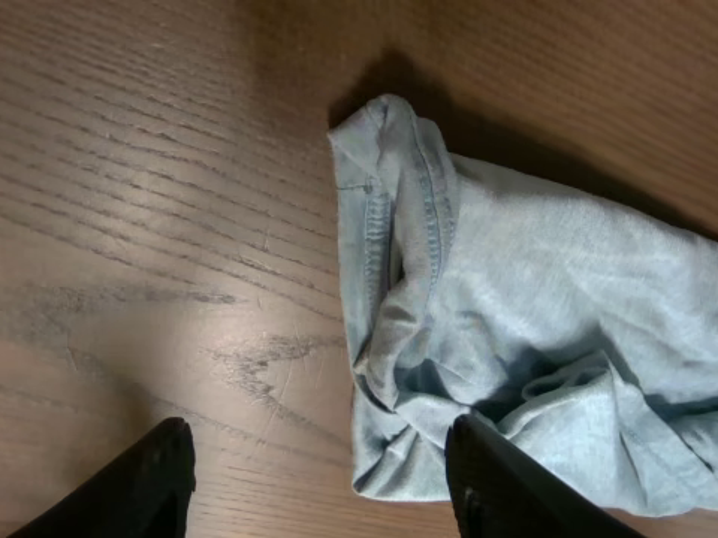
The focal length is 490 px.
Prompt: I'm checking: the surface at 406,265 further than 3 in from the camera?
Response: Yes.

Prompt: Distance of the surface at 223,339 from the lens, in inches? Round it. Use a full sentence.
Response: In this image, the depth of the surface at 223,339 is roughly 8 in.

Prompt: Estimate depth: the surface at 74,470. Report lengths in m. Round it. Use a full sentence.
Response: The surface at 74,470 has a depth from the camera of 0.23 m.

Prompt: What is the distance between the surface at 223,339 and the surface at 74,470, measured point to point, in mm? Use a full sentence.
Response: Taking depth into account, the surface at 223,339 and the surface at 74,470 are 108 mm apart.

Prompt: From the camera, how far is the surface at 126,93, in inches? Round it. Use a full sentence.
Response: The surface at 126,93 has a depth from the camera of 6 in.

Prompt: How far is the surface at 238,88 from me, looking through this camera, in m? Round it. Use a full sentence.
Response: The surface at 238,88 has a depth from the camera of 0.16 m.

